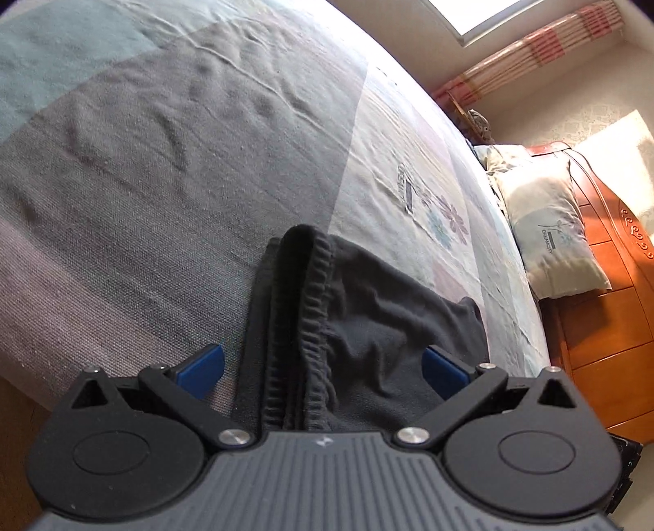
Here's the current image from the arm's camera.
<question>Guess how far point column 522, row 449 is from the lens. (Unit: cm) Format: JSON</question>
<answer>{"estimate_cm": 5}</answer>
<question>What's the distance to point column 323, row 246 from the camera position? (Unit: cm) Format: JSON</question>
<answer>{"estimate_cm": 17}</answer>
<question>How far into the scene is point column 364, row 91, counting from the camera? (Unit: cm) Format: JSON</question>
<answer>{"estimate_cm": 50}</answer>
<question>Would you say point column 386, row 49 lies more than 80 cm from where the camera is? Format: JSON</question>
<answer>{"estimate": true}</answer>
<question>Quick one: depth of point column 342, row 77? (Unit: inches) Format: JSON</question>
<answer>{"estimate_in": 18}</answer>
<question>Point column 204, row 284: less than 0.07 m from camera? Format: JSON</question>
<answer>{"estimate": false}</answer>
